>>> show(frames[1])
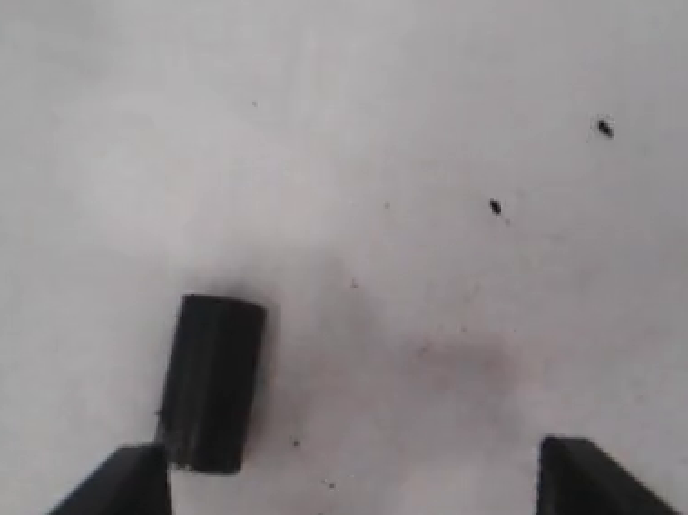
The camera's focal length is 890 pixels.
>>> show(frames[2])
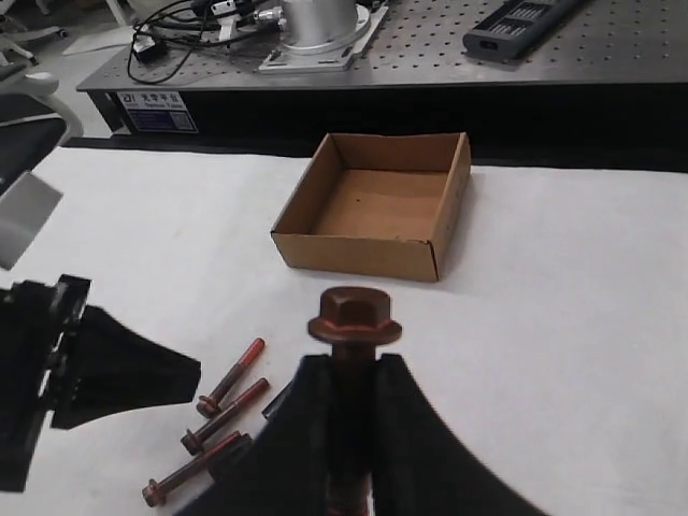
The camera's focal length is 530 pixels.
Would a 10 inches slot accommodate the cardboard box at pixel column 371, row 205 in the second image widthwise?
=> yes
